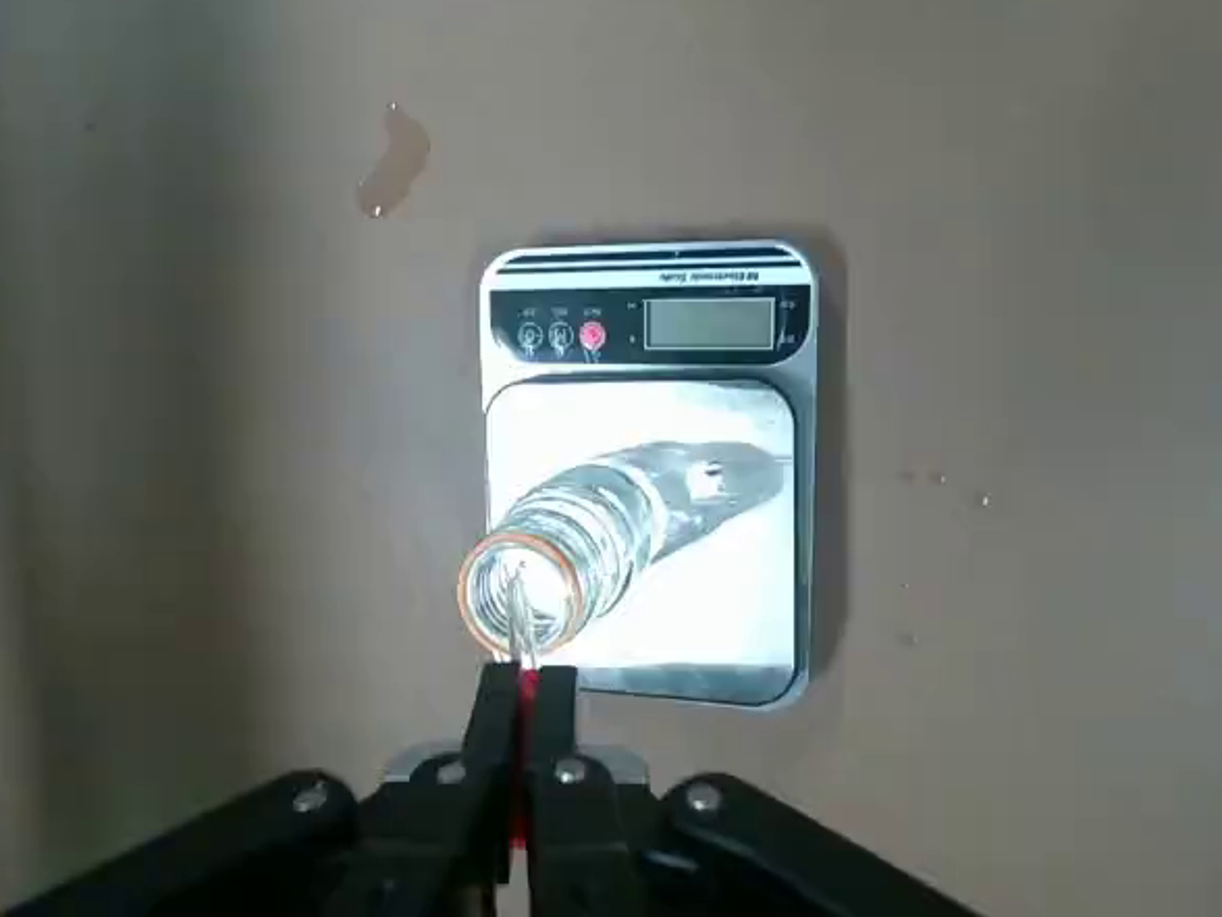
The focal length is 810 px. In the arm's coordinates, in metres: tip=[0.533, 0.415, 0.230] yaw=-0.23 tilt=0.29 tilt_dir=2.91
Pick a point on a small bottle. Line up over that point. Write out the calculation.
Small bottle: pixel (564, 554)
Spot straight below the gripper: (690, 499)
Error right in the picture ≈ -0.025 m
Error up in the picture ≈ 0.000 m
Picture right, in the arm's axes = (cos(yaw), sin(yaw)) = (cos(-0.23), sin(-0.23)) = (0.974, -0.228)
Picture up, in the arm's axes = (-sin(yaw), cos(yaw)) = (0.228, 0.974)
Move = error right × picture right + error up × picture up = -0.025 × (0.974, -0.228) + 0.000 × (0.228, 0.974) = (-0.024, 0.006) m
New position = tip + move = (0.533, 0.415) + (-0.024, 0.006) = (0.509, 0.421) m
Length of the move = √((-0.024)² + 0.006²) = 0.025 m
Lined up to begin with (within 0.02 m)? 0.025 ≥ 0.02, so no
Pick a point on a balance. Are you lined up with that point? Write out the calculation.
Balance: pixel (614, 346)
Spot straight below the gripper: (690, 499)
Error right in the picture ≈ -0.035 m
Error up in the picture ≈ 0.064 m
Picture right, in the arm's axes = (cos(yaw), sin(yaw)) = (cos(-0.23), sin(-0.23)) = (0.974, -0.228)
Picture up, in the arm's axes = (-sin(yaw), cos(yaw)) = (0.228, 0.974)
Move = error right × picture right + error up × picture up = -0.035 × (0.974, -0.228) + 0.064 × (0.228, 0.974) = (-0.019, 0.070) m
New position = tip + move = (0.533, 0.415) + (-0.019, 0.070) = (0.514, 0.485) m
Length of the move = √((-0.019)² + 0.070²) = 0.073 m
Lined up (within 0.02 m)? 0.073 ≥ 0.02, so no
